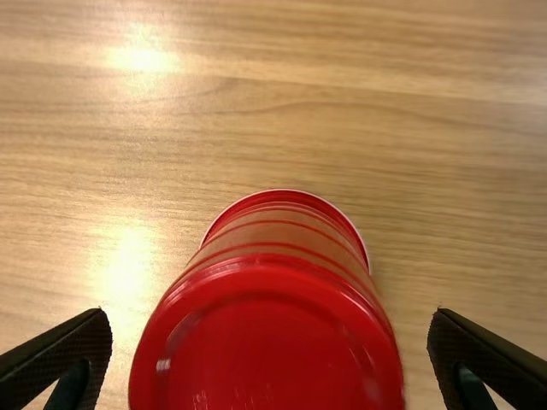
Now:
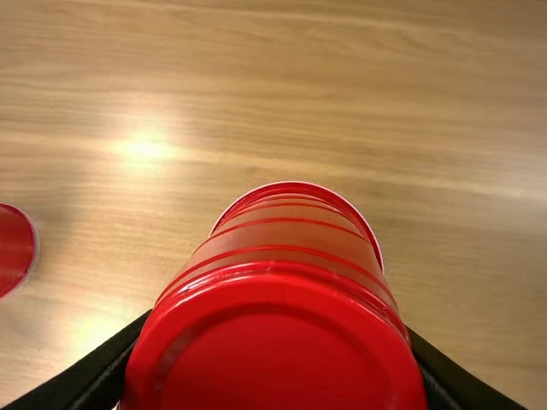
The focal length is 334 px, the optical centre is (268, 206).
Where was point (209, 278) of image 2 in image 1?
moved
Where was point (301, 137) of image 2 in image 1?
[316, 18]
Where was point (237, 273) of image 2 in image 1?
moved
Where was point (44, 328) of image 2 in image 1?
out of view
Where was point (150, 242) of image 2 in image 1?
[74, 211]
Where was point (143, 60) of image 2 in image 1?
out of view
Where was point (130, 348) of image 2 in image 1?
on the gripper
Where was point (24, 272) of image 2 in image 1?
out of view
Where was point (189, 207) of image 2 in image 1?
[128, 152]
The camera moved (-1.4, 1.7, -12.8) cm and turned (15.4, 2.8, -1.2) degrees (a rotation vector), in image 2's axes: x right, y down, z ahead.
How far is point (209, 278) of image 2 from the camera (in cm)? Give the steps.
Match in image 1: it moved, so can't triangulate
Depth by eye ≈ 6.8 cm
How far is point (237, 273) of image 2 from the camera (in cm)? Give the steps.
Match in image 1: it moved, so can't triangulate
Depth by eye ≈ 6.6 cm
